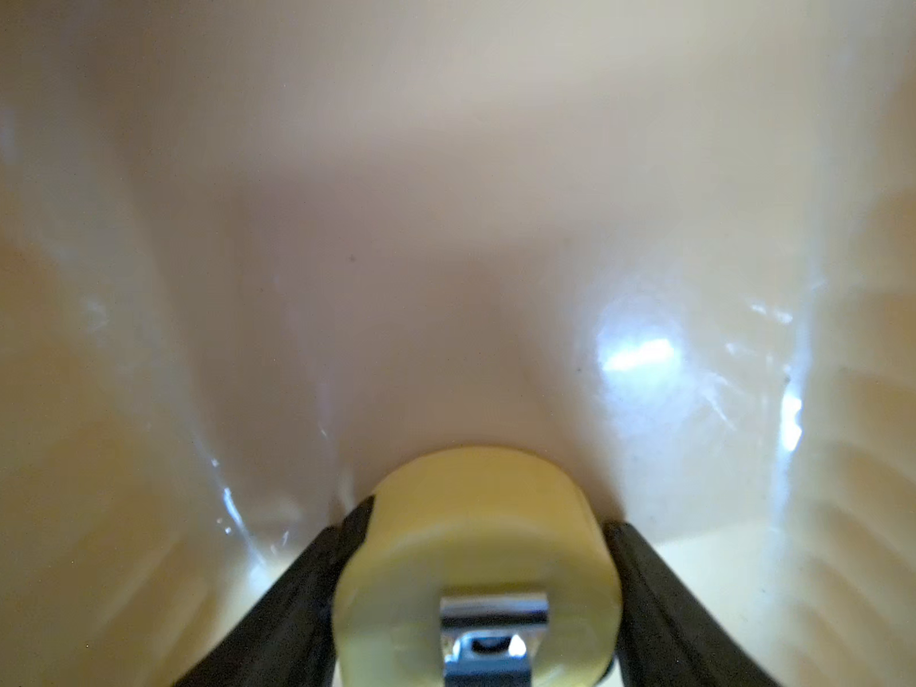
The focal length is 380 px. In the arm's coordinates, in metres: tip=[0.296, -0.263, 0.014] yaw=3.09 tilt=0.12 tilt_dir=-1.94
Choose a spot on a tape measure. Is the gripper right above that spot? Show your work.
Tape measure: pixel (473, 552)
Going straight down, the gripper lands at: (469, 550)
Error right in the image ≈ 0.000 m
Error up in the image ≈ 0.025 m
Image right, in the arm's axes = (cos(yaw), sin(yaw)) = (cos(3.09), sin(3.09)) = (-0.999, 0.052)
Image up, in the arm's axes = (-sin(yaw), cos(yaw)) = (-0.052, -0.999)
Move = error right · image right + error up · image up = 0.000 · (-0.999, 0.052) + 0.025 · (-0.052, -0.999) = (-0.001, -0.025) m
New position = tip + move = (0.296, -0.263) + (-0.001, -0.025) = (0.295, -0.288) m
Distance to move = √((-0.001)² + (-0.025)²) = 0.025 m
Lined up (within 0.02 m)? 0.025 ≥ 0.02, so no
